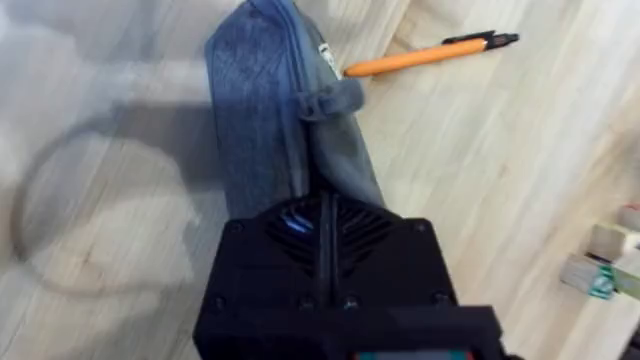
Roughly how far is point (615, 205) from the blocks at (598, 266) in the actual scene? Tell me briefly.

7.3 cm

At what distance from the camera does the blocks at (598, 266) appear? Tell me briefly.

Approximately 33.1 cm.

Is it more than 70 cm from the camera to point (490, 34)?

no

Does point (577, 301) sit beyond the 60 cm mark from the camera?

no

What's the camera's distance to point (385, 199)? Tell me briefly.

About 29.2 cm.

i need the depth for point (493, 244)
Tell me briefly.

The camera is 33.0 cm from point (493, 244).

